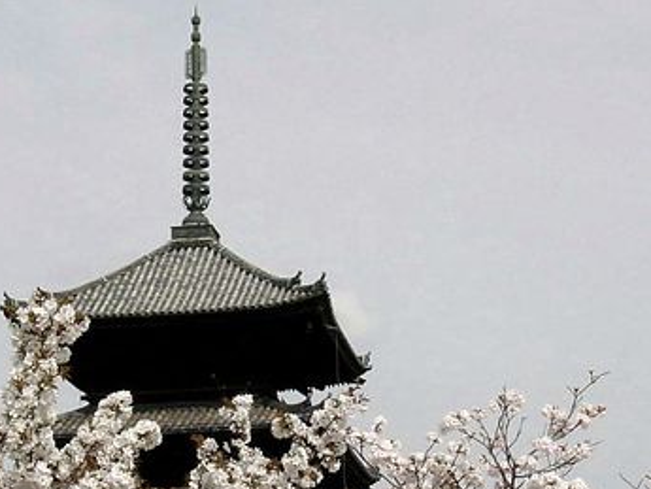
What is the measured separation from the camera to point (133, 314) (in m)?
22.6

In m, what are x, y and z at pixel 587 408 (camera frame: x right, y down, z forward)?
(2.13, 1.34, 11.35)

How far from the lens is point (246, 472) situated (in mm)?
8017

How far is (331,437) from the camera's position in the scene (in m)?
8.55

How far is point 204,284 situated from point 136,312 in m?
1.47

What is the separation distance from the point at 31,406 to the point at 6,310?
569 mm

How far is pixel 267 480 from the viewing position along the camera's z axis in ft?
26.3

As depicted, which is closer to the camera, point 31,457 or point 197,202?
point 31,457

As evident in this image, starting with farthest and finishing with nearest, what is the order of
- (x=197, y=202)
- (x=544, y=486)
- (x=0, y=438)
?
(x=197, y=202), (x=544, y=486), (x=0, y=438)

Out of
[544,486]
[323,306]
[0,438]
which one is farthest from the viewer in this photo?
[323,306]

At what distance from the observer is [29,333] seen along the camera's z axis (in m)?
7.29

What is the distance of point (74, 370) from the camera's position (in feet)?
75.6

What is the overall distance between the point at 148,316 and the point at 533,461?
12.6 metres

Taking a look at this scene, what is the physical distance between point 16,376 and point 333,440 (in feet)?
7.51

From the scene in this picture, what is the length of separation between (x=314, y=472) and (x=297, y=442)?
0.69 ft

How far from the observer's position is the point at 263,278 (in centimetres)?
2346

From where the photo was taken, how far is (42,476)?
7.03 meters

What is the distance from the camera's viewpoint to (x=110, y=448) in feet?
25.5

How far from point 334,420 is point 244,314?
46.1ft

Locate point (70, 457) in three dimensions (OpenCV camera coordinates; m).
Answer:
(-1.43, 1.20, 7.65)

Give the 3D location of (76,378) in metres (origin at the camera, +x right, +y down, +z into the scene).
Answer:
(-4.25, 2.28, 23.28)

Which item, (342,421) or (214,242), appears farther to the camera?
(214,242)

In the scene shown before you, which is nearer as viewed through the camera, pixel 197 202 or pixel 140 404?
pixel 140 404
